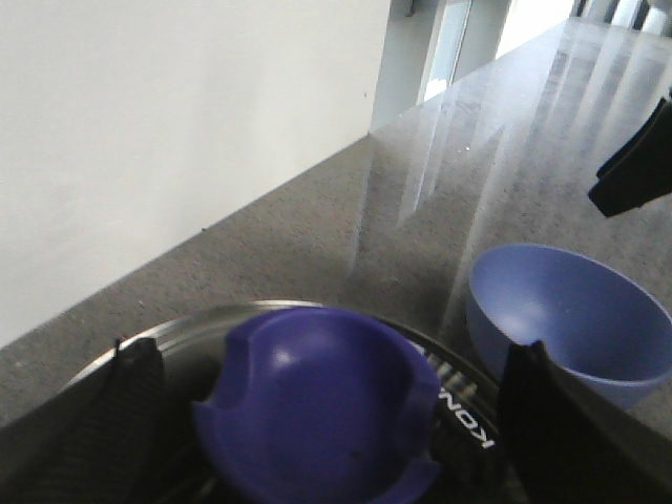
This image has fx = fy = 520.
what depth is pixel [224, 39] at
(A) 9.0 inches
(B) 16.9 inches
(B) 16.9 inches
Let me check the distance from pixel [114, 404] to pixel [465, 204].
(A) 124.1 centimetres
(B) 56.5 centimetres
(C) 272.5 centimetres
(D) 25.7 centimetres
(B) 56.5 centimetres
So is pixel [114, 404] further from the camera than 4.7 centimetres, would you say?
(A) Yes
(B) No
(A) Yes
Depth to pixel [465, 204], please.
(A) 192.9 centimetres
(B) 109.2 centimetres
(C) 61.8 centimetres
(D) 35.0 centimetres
(C) 61.8 centimetres
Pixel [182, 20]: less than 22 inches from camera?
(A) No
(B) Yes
(B) Yes
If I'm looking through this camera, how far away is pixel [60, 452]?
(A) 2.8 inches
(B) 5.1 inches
(A) 2.8 inches
